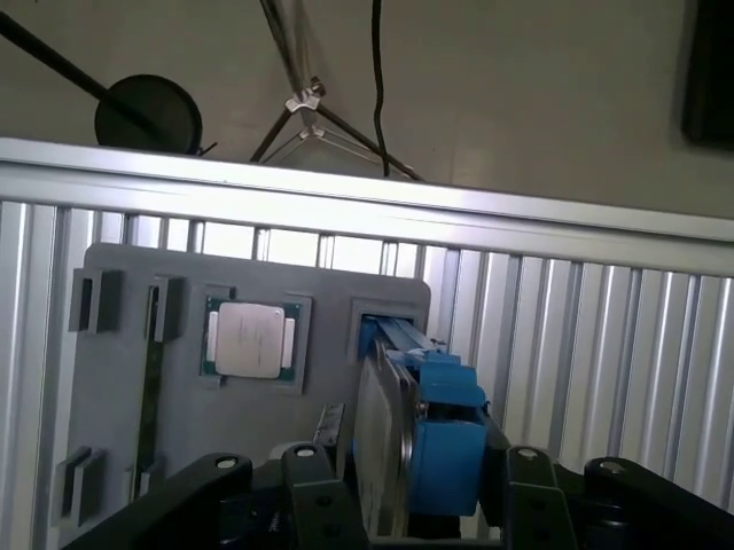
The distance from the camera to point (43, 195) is 27 cm.
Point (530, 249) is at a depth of 29 cm.
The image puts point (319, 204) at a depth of 28 cm.
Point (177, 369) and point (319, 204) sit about 13 cm from each other.
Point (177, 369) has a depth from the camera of 27 cm.
